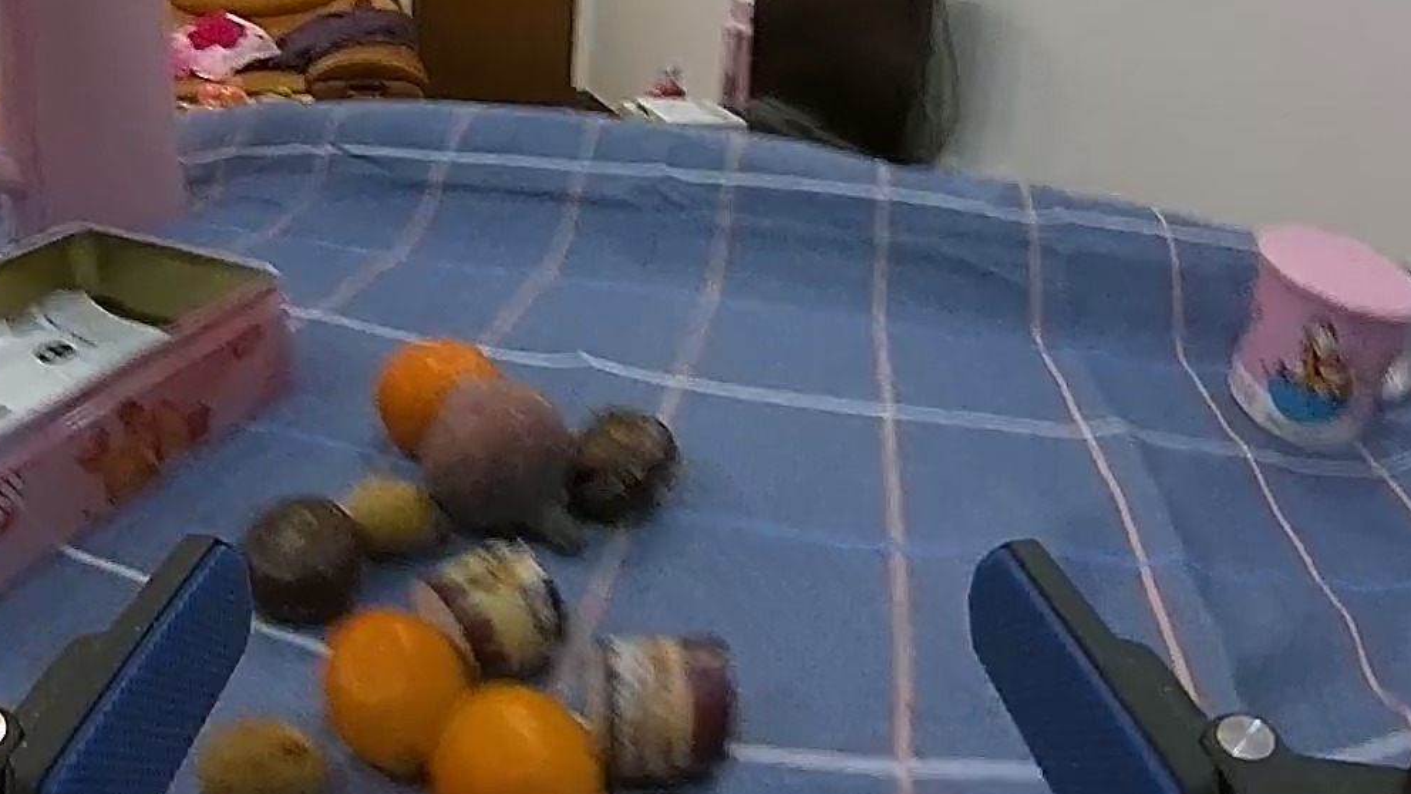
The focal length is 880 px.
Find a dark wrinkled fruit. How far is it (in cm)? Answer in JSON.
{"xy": [625, 453], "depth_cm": 27.5}
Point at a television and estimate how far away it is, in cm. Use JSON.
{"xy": [847, 22], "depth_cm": 182.9}
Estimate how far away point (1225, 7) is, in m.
0.999
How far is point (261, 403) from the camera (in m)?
0.325
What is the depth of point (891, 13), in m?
1.663
